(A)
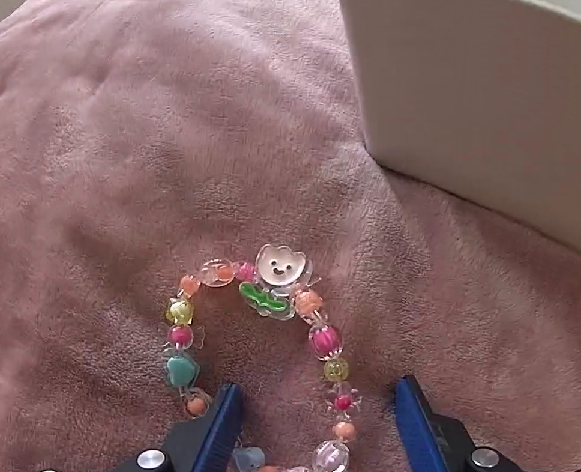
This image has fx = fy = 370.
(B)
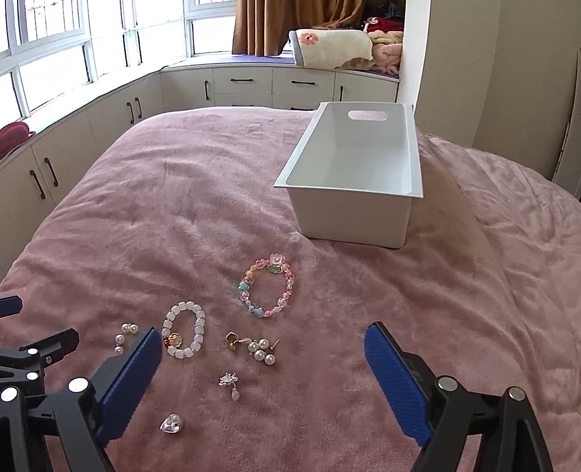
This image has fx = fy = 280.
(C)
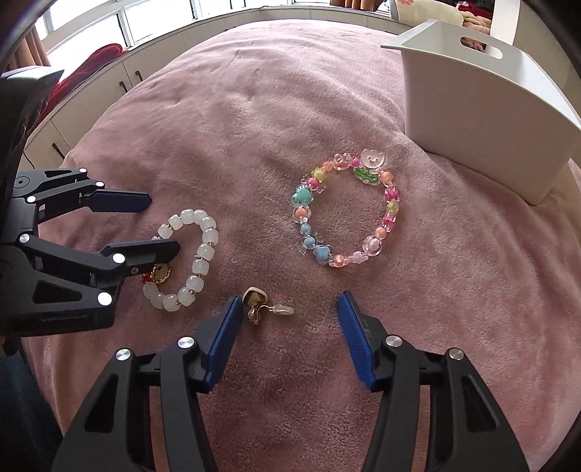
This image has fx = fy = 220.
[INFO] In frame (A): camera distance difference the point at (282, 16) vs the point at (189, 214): 3.1 inches.
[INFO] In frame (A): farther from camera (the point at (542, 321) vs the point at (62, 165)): The point at (62, 165).
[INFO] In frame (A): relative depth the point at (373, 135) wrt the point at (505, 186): 1.0 inches.
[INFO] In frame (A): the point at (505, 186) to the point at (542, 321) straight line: 2.1 inches.
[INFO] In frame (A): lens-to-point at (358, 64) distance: 4.9 inches.
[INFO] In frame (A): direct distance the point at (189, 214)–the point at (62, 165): 3.0 inches.
